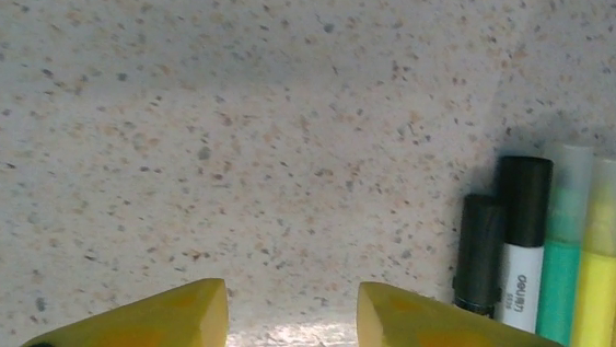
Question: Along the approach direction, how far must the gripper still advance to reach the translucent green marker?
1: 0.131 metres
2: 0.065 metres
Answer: 2

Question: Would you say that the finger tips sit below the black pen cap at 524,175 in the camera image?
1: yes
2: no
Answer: 1

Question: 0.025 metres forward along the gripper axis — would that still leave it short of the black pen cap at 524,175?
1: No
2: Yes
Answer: 2

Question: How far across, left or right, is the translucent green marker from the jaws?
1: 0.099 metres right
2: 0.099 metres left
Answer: 1

